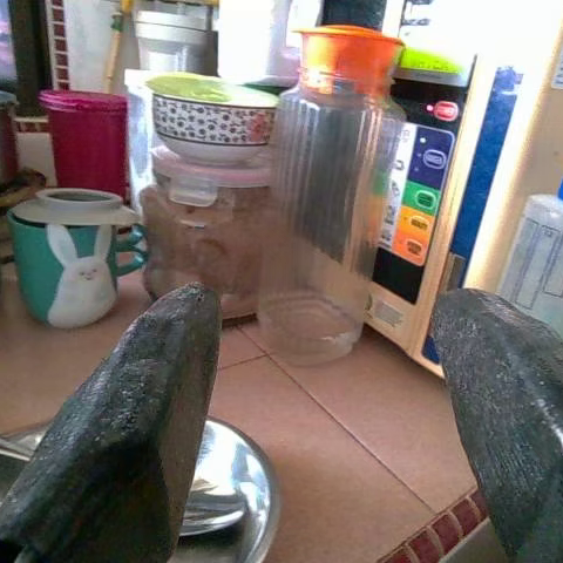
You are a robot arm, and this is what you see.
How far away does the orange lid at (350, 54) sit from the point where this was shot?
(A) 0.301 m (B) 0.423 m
A
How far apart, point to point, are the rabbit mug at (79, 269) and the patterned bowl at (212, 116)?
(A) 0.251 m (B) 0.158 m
B
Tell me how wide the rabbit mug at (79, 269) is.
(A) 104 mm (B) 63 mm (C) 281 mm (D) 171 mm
A
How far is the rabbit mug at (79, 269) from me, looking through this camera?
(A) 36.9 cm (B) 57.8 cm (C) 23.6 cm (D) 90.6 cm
A
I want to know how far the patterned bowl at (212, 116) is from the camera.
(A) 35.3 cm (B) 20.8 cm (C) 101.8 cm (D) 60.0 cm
A
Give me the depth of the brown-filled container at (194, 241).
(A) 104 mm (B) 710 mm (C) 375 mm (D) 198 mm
C
